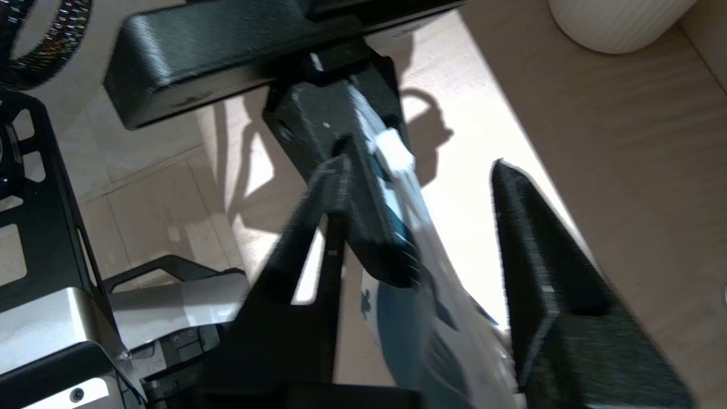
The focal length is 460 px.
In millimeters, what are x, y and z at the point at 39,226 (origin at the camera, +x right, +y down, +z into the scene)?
(-311, 20, 447)

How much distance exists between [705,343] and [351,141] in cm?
26.2

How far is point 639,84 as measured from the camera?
1.034 feet

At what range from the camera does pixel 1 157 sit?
44.2cm

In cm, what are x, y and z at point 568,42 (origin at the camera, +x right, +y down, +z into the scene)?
(15.2, -12.1, 32.8)

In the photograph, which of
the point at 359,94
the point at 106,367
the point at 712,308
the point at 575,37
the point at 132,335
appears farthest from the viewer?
the point at 132,335

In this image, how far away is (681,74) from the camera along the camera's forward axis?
0.32 metres

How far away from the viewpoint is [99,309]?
44.2cm

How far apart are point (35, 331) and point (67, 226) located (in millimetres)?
97

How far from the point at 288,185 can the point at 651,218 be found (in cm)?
23.9

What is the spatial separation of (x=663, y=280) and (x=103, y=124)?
1.31 meters

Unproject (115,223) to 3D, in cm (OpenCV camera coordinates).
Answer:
(-60.3, 4.3, 112.5)

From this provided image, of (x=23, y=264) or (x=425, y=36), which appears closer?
(x=425, y=36)

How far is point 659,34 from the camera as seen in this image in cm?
30.7

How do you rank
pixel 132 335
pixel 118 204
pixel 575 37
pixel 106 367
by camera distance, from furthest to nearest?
pixel 118 204 → pixel 132 335 → pixel 106 367 → pixel 575 37

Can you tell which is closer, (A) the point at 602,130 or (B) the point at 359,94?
(B) the point at 359,94

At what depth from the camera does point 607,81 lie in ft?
1.04

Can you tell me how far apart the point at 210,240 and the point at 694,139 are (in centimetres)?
98.8

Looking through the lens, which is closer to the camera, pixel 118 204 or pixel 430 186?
pixel 430 186

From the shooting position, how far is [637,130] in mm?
306

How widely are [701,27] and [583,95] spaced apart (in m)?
0.10

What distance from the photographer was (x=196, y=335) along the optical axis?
822mm

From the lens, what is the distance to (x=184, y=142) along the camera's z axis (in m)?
1.18
